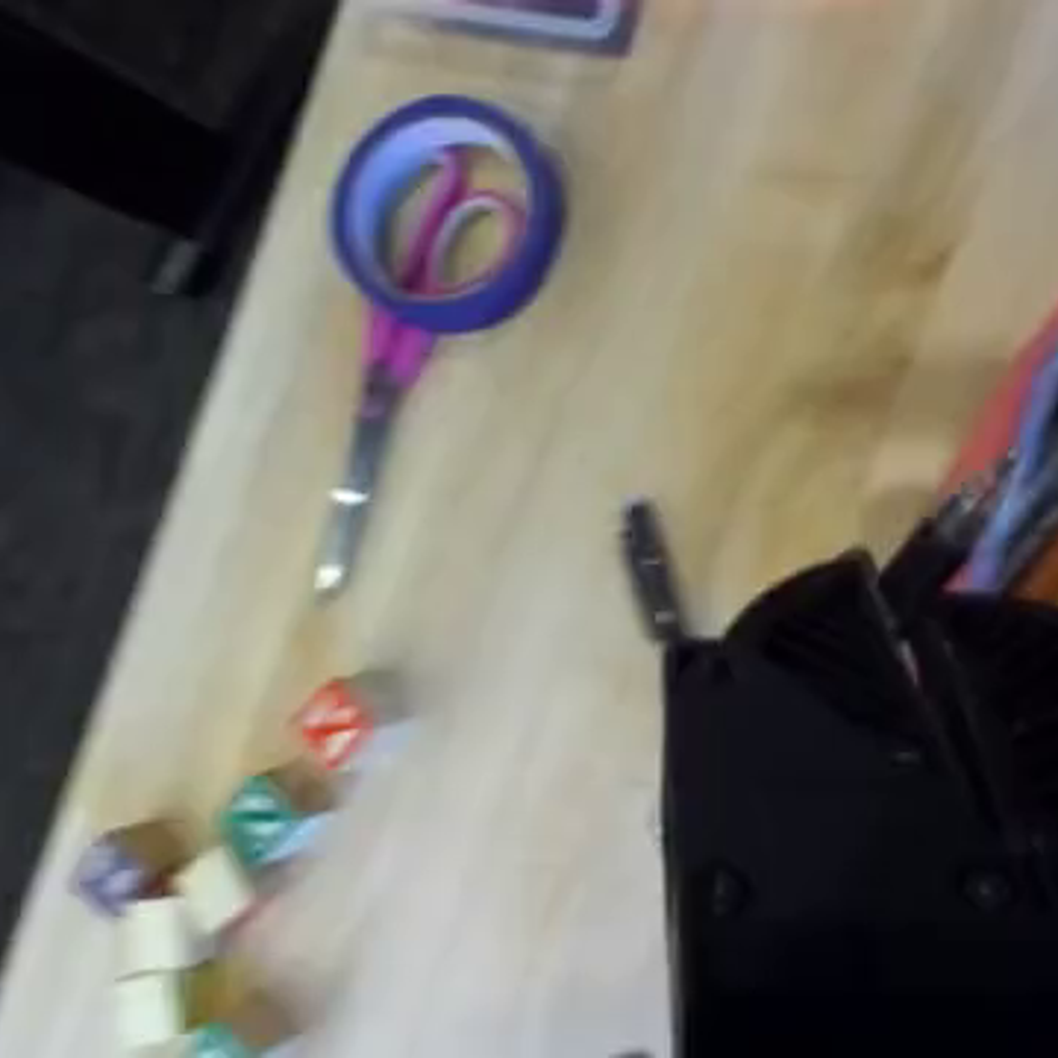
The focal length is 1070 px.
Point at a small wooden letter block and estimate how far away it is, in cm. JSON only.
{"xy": [136, 853], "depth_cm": 48.4}
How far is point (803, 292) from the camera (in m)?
0.434
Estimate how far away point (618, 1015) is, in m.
0.430
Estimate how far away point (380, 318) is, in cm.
48.3
